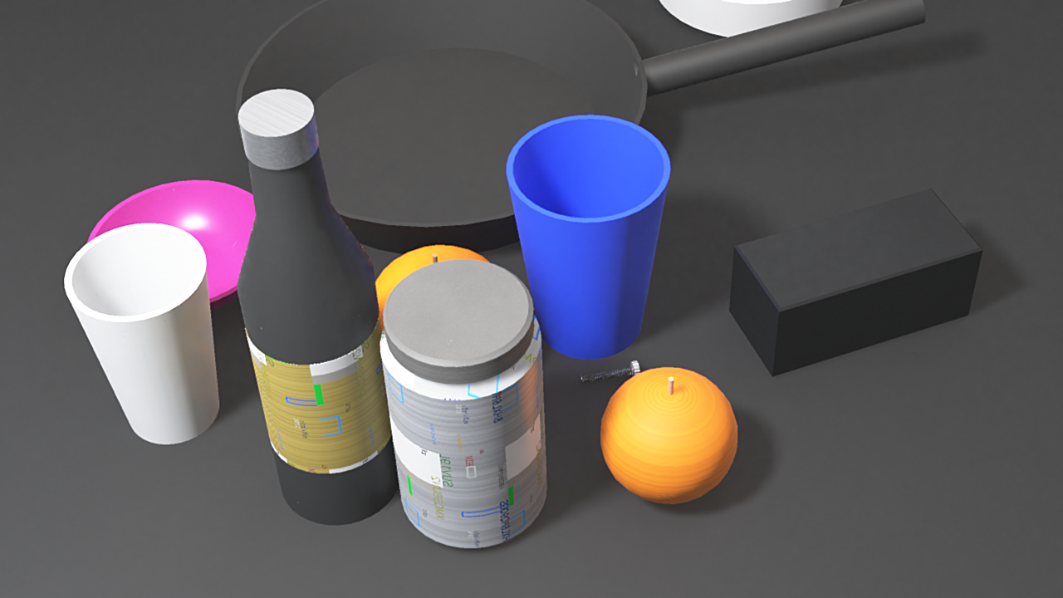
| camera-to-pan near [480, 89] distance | 40.7 in |
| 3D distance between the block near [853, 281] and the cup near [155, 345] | 13.6 in |
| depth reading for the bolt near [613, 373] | 33.9 in |
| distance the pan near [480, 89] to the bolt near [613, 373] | 10.0 in |
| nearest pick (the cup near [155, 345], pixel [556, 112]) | the cup near [155, 345] |
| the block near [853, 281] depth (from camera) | 33.1 in |
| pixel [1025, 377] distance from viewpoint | 33.8 in |
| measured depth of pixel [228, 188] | 37.0 in |
